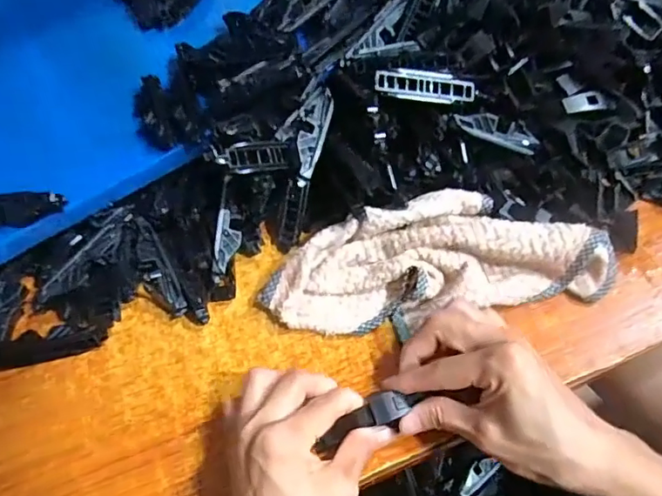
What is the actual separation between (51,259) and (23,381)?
0.278 feet

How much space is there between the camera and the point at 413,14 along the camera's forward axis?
1.369 feet

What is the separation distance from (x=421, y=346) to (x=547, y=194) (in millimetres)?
149

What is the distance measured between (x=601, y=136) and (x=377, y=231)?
182 mm

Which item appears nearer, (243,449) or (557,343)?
(243,449)

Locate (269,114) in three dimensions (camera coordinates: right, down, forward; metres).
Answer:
(-0.046, -0.099, 0.396)

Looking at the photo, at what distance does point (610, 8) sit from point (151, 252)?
395 millimetres

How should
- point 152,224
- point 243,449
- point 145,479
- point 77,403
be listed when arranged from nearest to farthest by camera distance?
point 243,449
point 145,479
point 77,403
point 152,224

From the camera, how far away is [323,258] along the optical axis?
1.239ft

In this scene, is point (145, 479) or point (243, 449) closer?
point (243, 449)

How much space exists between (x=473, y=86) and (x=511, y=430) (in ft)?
0.786

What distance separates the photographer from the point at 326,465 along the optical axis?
0.925 ft

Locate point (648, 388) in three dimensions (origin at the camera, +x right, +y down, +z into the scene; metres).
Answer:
(0.296, 0.131, 0.497)

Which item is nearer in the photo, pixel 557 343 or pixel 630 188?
pixel 557 343

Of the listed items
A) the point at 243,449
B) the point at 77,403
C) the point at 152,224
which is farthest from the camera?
the point at 152,224

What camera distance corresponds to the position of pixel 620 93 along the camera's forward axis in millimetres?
400

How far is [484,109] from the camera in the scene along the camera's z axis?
40.1 cm

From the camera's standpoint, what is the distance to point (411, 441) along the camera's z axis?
32.7cm

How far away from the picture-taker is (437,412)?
1.003 ft

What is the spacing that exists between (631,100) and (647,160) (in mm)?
47

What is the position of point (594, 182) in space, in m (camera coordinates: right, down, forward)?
(0.189, -0.047, 0.382)

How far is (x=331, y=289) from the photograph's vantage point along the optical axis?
37.3 cm

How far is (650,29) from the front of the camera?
0.404m
